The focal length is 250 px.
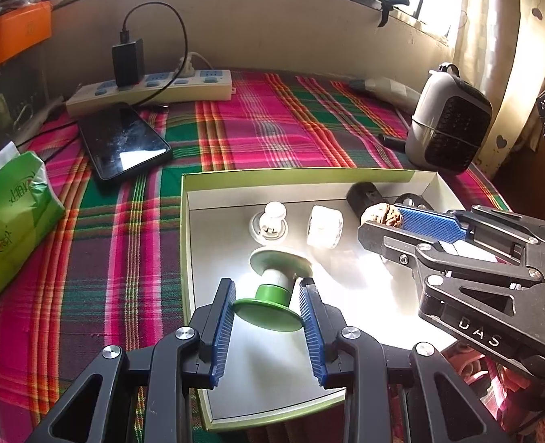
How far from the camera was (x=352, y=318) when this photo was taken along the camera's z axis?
0.145m

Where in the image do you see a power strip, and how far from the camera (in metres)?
[154, 89], 0.273 metres

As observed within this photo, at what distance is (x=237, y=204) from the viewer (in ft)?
0.605

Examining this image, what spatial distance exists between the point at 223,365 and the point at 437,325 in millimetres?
84

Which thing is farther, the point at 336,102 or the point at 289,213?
the point at 336,102

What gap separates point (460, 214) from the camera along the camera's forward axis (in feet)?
0.426

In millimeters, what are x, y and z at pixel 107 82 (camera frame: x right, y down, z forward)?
(-257, -218, 280)

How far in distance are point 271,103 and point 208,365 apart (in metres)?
0.338

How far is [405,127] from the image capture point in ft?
1.228

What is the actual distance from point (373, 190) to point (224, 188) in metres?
0.122

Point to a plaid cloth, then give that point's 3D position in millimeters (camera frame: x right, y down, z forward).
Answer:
(267, 117), at (-6, -131, 294)

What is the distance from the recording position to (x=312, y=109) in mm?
336

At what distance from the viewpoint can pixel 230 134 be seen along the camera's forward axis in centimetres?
25.3

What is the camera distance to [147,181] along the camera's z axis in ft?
0.633

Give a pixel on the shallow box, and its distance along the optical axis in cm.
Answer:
[299, 181], 18.2 cm

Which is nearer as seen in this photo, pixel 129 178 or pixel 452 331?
pixel 452 331

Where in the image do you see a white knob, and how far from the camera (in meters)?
(269,220), 0.155 meters

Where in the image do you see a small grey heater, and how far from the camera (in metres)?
(449,117), 0.219 metres

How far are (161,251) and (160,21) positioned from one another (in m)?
0.426

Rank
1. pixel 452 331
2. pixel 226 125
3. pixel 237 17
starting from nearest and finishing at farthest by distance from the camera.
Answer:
pixel 452 331, pixel 226 125, pixel 237 17

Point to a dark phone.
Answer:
(124, 141)

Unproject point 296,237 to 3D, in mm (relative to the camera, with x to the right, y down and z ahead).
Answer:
(17, 11, 178)

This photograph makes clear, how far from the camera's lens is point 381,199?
0.192m
